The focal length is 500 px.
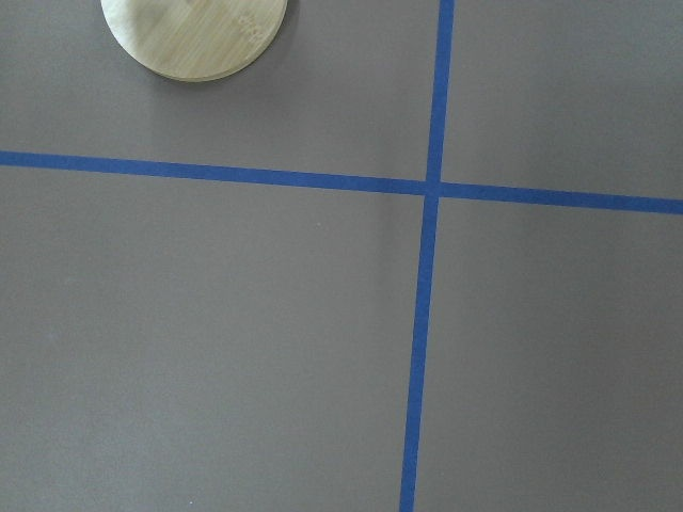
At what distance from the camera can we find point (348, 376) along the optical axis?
35.1 centimetres

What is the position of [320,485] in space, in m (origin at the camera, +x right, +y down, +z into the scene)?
(-0.015, 0.162, 0.354)

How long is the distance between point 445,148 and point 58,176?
0.902 feet

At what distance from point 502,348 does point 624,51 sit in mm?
218

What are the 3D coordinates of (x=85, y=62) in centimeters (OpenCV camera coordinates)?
(-18.1, -13.9, 35.0)

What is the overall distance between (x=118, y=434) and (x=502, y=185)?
0.325m

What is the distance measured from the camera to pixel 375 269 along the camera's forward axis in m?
0.347

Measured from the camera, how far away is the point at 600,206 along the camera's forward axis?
339 millimetres

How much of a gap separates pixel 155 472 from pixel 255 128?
257 mm

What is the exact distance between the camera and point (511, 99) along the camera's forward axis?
0.339 m

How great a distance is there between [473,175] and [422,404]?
0.164 metres

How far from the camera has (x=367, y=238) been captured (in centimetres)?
34.7

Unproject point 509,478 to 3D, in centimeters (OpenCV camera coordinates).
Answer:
(11.8, 15.4, 34.9)

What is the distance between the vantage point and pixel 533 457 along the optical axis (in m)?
0.347

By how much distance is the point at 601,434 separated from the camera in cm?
34.5

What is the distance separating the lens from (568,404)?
34.5cm

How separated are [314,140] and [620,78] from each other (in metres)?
0.212

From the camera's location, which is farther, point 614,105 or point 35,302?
point 35,302

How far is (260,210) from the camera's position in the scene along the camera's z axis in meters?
0.349

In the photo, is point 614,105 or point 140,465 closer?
point 614,105
